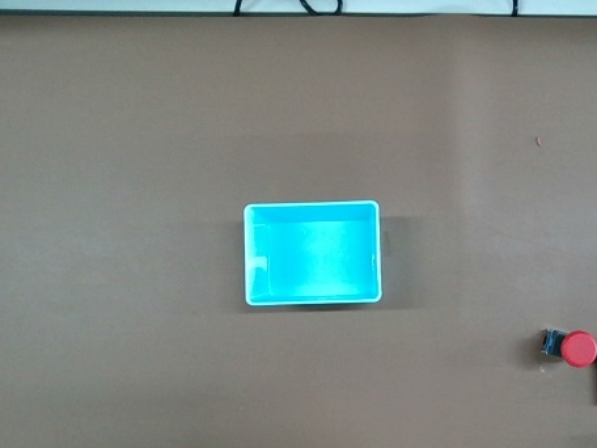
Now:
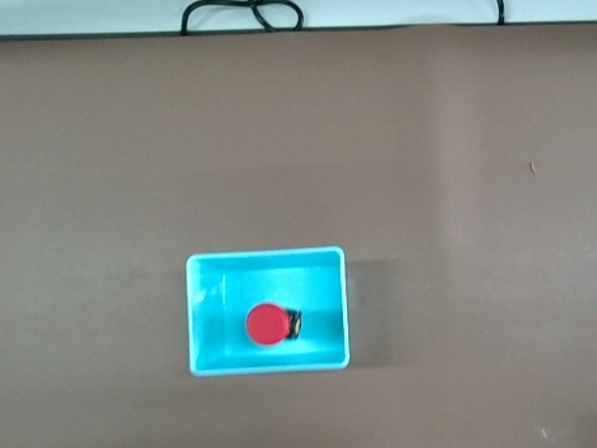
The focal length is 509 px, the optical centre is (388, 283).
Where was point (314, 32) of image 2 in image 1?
[352, 16]
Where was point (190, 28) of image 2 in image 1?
[242, 9]
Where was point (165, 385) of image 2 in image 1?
[216, 320]
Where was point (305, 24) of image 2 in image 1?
[344, 9]
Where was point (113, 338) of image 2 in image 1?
[171, 279]
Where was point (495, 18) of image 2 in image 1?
[510, 10]
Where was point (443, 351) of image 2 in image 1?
[457, 297]
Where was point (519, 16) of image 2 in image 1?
[530, 9]
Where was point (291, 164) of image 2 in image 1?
[329, 132]
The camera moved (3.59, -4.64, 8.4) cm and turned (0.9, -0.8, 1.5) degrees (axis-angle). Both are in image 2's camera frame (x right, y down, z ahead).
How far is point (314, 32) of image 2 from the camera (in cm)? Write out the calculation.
Match in image 1: (352, 16)
Lens distortion: small
Without the rotation = (352, 16) rotated by (-0.9, 0.8, -1.5) degrees = (353, 27)
Parallax in x = 353 − 314 = 39 px
Pixels from centre = 353 − 388 = -35 px
Depth = (focal length × move right − pixels from centre × move ahead) / parallax = (509 × 3.59 − (-35) × 8.4) / 39 = (1827.31 − (-294)) / 39 = 2121.31 / 39 = 54.4 cm
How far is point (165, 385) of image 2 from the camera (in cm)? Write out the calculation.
Match in image 1: (216, 320)
Lens distortion: small
Without the rotation = (216, 320) rotated by (-0.9, 0.8, -1.5) degrees = (225, 332)
Parallax in x = 225 − 165 = 60 px
Pixels from centre = 225 − 388 = -163 px
Depth = (focal length × move right − pixels from centre × move ahead) / parallax = (509 × 3.59 − (-163) × 8.4) / 60 = (1827.31 − (-1369.2)) / 60 = 3196.51 / 60 = 53.3 cm
